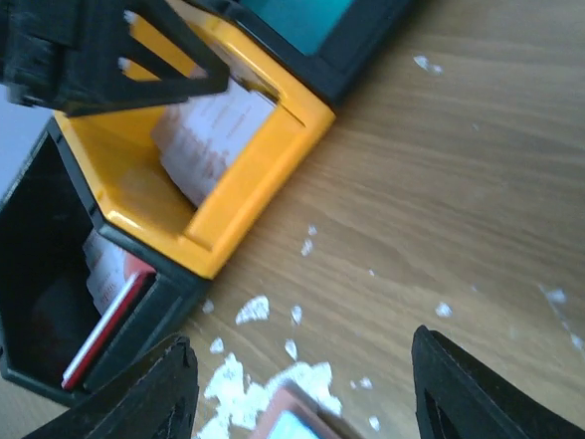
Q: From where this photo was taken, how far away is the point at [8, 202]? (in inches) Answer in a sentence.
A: The point at [8, 202] is at a depth of 11.3 in.
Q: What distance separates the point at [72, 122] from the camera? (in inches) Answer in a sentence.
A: Measured from the camera, the point at [72, 122] is 10.7 in away.
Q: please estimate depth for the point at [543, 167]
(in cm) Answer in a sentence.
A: From the lens, the point at [543, 167] is about 17.0 cm away.
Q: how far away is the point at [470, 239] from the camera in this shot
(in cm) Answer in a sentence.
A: From where the picture was taken, the point at [470, 239] is about 18.0 cm away.
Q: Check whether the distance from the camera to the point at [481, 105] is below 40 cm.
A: yes
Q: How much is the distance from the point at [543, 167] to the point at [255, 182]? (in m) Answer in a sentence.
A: As the crow flies, the point at [543, 167] to the point at [255, 182] is 0.142 m.
